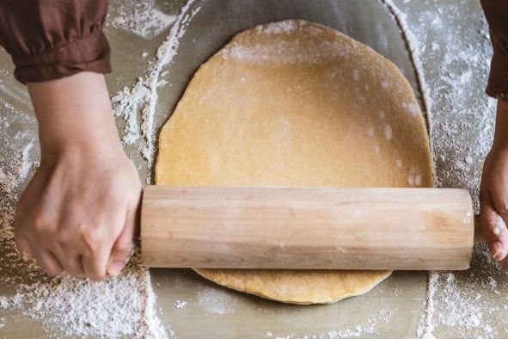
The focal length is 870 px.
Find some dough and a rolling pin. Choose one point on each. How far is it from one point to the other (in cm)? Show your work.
Dough: pixel (297, 134), depth ≈ 70.9 cm
Rolling pin: pixel (308, 227), depth ≈ 62.8 cm
Gap across the image ≈ 7.3 cm
Depth gap = 70.9 - 62.8 = 8.1 cm
Total distance = √(gap across the image² + depth gap²) = √(7.3² + 8.1²) = 10.9 cm
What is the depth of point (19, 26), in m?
0.606
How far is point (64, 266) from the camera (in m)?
0.648
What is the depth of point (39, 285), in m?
0.688
